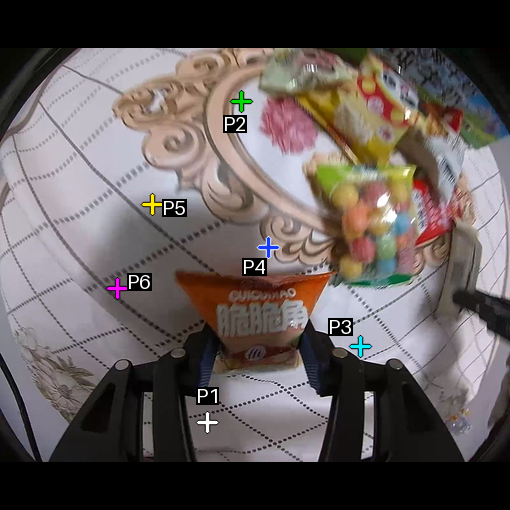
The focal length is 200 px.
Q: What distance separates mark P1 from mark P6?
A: 0.138 m
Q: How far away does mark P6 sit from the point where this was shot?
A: 0.117 m
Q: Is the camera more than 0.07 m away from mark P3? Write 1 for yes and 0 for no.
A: 1
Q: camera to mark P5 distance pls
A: 0.110 m
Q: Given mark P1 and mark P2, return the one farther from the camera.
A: Mark P1
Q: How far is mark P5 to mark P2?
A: 0.091 m
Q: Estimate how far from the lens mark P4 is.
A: 0.119 m
